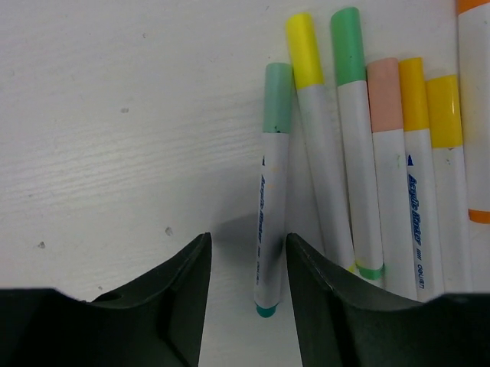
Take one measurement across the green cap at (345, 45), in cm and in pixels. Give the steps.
Physical size ≈ 1.2 cm
Endpoints: (333, 47), (362, 44)
Apparent size = sqrt((362 - 333)^2 + (47 - 44)^2) = 29 px
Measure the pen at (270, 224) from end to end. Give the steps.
Physical size ≈ 12.8 cm
Endpoints: (265, 317), (280, 63)
Apparent size = sqrt((280 - 265)^2 + (317 - 63)^2) = 254 px
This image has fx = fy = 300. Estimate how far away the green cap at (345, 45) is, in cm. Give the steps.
Depth = focal length * physical size / apparent size = 300 * 1.2 / 29 = 12.4 cm
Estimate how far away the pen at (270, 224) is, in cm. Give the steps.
Depth = focal length * physical size / apparent size = 300 * 12.8 / 254 = 15.1 cm
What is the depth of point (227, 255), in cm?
16.1
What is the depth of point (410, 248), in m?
0.145
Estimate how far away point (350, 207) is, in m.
0.150
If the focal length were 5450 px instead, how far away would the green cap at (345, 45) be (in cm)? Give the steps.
Depth = focal length * physical size / apparent size = 5450 * 1.2 / 29 = 225.5 cm
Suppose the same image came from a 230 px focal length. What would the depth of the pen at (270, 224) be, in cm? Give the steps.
Depth = focal length * physical size / apparent size = 230 * 12.8 / 254 = 11.6 cm
